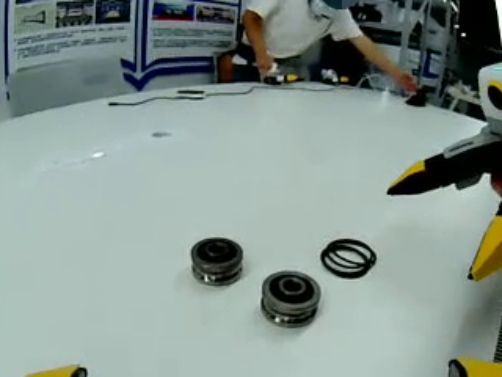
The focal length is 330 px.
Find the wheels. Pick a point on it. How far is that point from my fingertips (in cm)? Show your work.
Where the fingertips would meet: at (272, 371), depth ≈ 11.6 cm
Wheels: at (217, 259), depth ≈ 25.2 cm
Ahead = object depth - fingertip depth = 25.2 - 11.6 = 13.6 cm
Right of the fingertips ≈ -3.9 cm
Down from the fingertips ≈ -2.5 cm
Total distance = sqrt(ahead^2 + right^2 + down^2) = sqrt(13.6^2 + (-3.9)^2 + (-2.5)^2) = 14.4 cm
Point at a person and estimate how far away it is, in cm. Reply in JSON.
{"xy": [295, 10], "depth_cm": 137.0}
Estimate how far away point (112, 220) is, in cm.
32.4
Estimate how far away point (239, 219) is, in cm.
34.5
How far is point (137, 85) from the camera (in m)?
2.298
